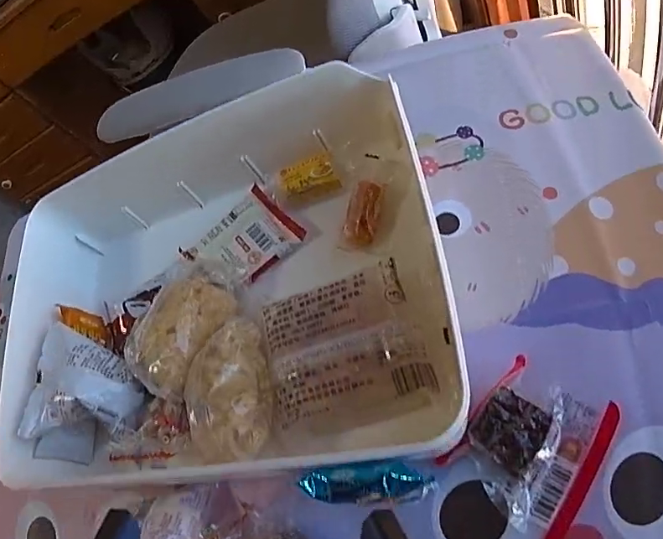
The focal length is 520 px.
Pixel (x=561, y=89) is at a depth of 36 centimetres.
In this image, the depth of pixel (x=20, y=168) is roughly 127 centimetres.
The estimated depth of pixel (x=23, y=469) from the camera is 30 centimetres.
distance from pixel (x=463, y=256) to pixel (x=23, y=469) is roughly 34 centimetres
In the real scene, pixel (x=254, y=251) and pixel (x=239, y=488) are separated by 17 centimetres, point to point.
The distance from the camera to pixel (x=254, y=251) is 37 centimetres.
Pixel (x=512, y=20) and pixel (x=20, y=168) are 129 centimetres apart.
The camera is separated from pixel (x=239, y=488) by 31 centimetres.
